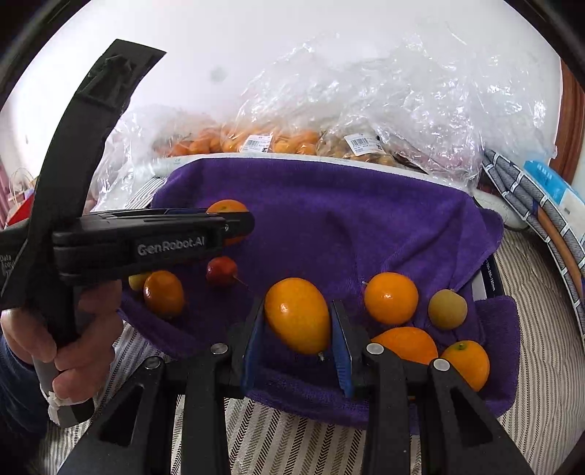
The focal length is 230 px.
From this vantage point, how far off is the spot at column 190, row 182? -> ~24.6 centimeters.
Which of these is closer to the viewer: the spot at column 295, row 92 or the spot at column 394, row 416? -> The spot at column 394, row 416.
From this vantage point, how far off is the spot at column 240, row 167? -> ~25.1 centimeters.
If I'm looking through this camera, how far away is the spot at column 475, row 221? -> ~15.5 centimeters.
